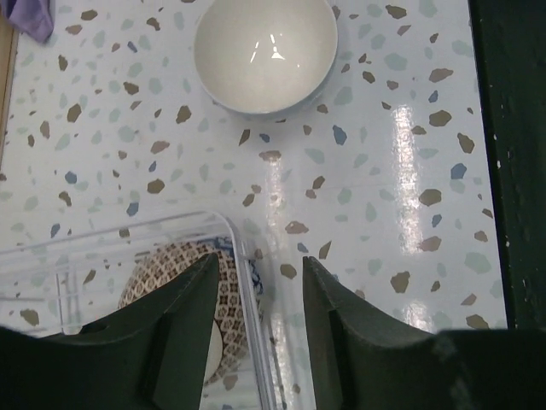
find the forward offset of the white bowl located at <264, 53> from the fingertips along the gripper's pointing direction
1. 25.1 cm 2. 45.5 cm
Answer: 1
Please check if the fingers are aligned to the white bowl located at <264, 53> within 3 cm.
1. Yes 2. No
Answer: 1
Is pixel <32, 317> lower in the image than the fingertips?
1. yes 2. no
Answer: 1
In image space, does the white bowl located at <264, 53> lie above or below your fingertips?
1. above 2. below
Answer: 1
